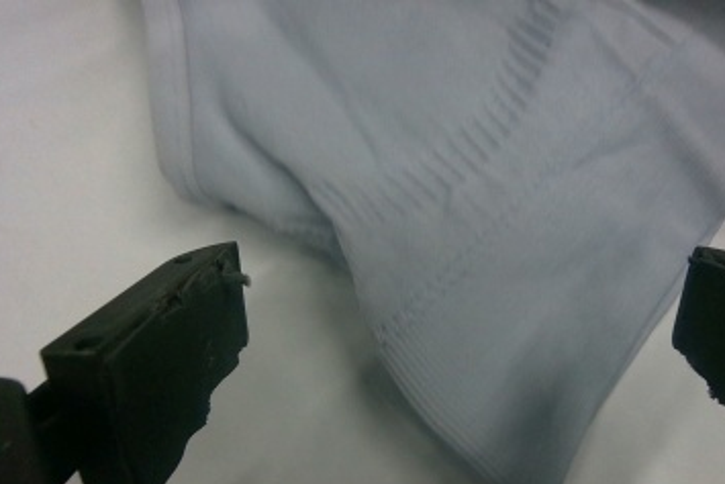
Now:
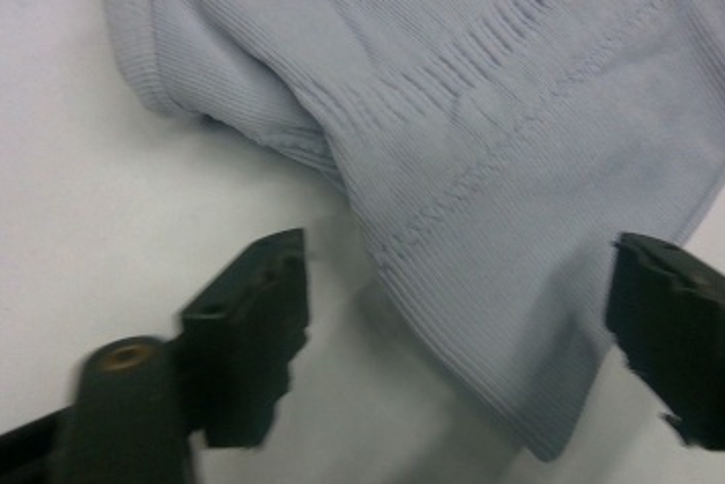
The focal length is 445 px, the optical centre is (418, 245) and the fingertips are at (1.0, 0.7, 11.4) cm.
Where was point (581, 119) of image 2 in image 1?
[561, 207]
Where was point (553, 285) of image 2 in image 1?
[538, 361]
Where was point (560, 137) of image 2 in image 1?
[542, 224]
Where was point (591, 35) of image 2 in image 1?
[569, 132]
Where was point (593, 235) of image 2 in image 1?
[574, 312]
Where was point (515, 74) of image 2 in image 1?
[502, 168]
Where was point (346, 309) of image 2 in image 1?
[352, 383]
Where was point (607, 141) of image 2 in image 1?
[586, 226]
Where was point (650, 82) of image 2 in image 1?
[624, 171]
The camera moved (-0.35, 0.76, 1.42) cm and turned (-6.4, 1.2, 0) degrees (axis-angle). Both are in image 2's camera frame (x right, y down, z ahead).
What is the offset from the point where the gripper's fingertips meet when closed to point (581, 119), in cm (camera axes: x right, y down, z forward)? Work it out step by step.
In image 1: (561, 207)
Lens distortion: small
With the camera's turn undone = (561, 207) rotated by (6.4, -1.2, 0) degrees = (553, 157)
Parallax in y = 157 - 119 = 38 px
Pixels from centre = 157 - 245 = -88 px
Depth = (focal length × move down - pixels from centre × move ahead) / parallax = (445 × 0.76 - (-88) × 1.42) / 38 = (338.2 - (-124.96)) / 38 = 463.16 / 38 = 12.2 cm
Right of the camera = (x - centre x) × depth / focal length = (581 - 418) × 12.2 / 445 = 4.5 cm
Down from the camera = (y - centre y) × depth / focal length = (119 - 245) × 12.2 / 445 = -3.5 cm
From the fingertips = (right, down, depth) - fingertips = (4.5, -3.5, 12.2) - (1.0, 0.7, 11.4) = (3.5, -4.2, 0.8) cm
Between the fingers? no
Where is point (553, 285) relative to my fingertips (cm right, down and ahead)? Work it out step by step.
In image 1: (538, 361)
Lens distortion: small
With the camera's turn undone = (538, 361) rotated by (6.4, -1.2, 0) degrees = (526, 309)
Parallax in x = 526 - 553 = -27 px
Pixels from centre = 526 - 418 = 108 px
Depth = (focal length × move right - pixels from centre × move ahead) / parallax = (445 × (-0.35) - 108 × 1.42) / (-27) = (-155.75 - 153.36) / (-27) = -309.11 / (-27) = 11.4 cm
Right of the camera = (x - centre x) × depth / focal length = (553 - 418) × 11.4 / 445 = 3.5 cm
Down from the camera = (y - centre y) × depth / focal length = (285 - 245) × 11.4 / 445 = 1.0 cm
From the fingertips = (right, down, depth) - fingertips = (3.5, 1.0, 11.4) - (1.0, 0.7, 11.4) = (2.5, 0.3, 0.0) cm
Between the fingers? maybe
